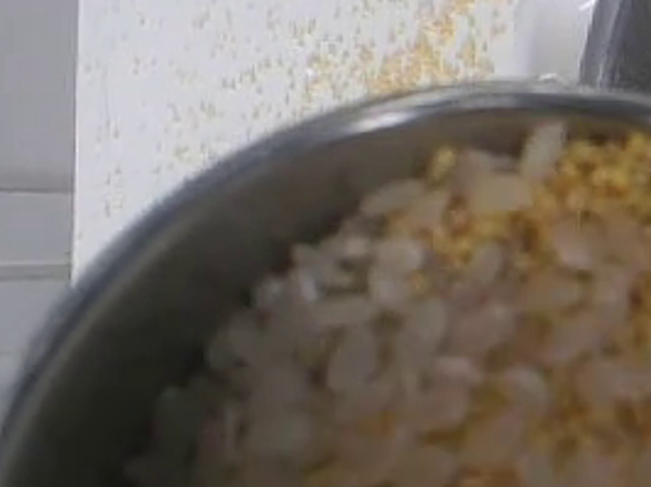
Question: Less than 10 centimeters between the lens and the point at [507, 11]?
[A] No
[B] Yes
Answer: A

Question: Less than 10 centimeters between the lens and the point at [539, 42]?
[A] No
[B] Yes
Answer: A

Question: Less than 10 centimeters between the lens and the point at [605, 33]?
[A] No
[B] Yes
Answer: A

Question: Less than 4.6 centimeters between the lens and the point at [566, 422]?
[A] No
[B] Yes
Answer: A

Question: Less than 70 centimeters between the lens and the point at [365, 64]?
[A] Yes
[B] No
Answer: A

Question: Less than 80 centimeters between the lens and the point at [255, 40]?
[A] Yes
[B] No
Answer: A

